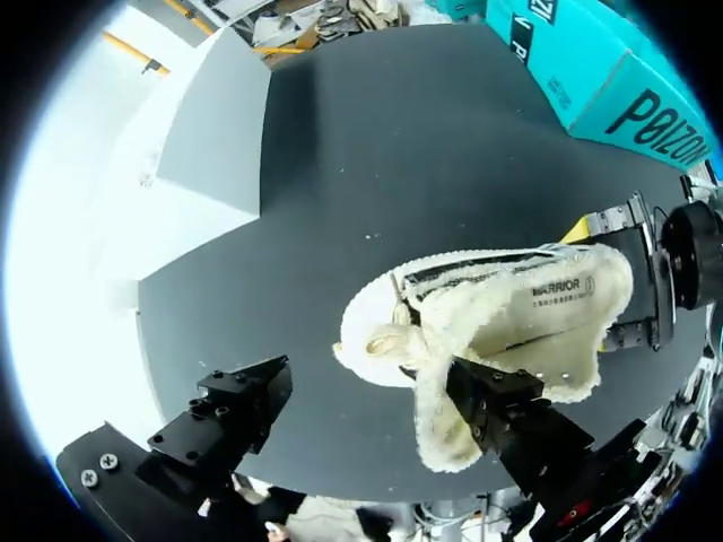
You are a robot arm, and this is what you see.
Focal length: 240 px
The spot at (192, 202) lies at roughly 0.167 metres from the camera.
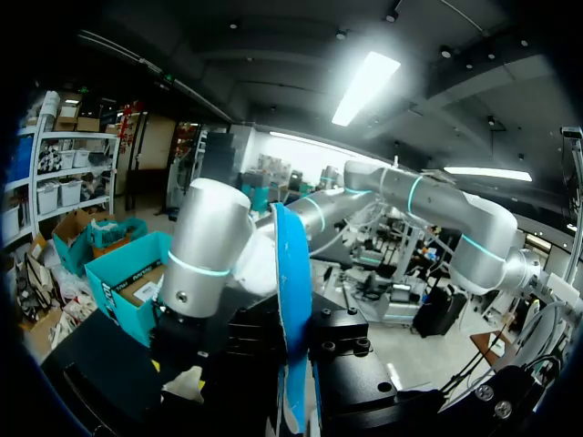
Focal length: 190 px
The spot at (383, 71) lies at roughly 1.231 metres from the camera.
